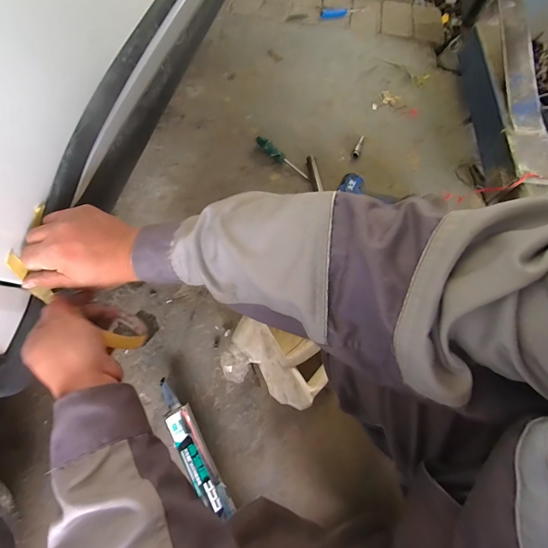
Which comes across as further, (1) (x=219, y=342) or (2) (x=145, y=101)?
(1) (x=219, y=342)

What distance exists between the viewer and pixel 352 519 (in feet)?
1.894

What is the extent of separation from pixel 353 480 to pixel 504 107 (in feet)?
2.882

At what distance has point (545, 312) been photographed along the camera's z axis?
177mm

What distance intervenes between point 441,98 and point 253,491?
1.106 m

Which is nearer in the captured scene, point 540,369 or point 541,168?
point 540,369

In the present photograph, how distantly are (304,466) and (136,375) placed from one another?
355mm

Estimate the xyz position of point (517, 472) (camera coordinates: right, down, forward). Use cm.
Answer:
(12.5, 10.1, 18.5)

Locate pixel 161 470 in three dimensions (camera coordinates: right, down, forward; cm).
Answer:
(-9.7, 16.5, 27.5)

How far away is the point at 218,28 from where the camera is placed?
102.4cm

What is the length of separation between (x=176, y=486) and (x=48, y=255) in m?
0.237

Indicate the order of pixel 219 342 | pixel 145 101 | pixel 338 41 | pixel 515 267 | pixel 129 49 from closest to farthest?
pixel 515 267, pixel 129 49, pixel 145 101, pixel 219 342, pixel 338 41

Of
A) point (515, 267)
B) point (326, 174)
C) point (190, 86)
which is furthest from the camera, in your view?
point (190, 86)

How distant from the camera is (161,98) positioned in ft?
1.601

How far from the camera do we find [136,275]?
33.1cm

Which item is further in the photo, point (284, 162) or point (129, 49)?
point (284, 162)

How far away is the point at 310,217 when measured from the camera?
262 millimetres

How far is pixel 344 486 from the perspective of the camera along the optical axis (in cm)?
59.1

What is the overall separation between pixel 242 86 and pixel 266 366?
0.877 m

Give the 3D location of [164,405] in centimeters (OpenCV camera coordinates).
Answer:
(-21.2, 24.6, 60.6)

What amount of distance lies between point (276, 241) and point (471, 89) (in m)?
0.954

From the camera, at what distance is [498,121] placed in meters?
0.781

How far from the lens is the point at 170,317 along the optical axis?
67.9 cm
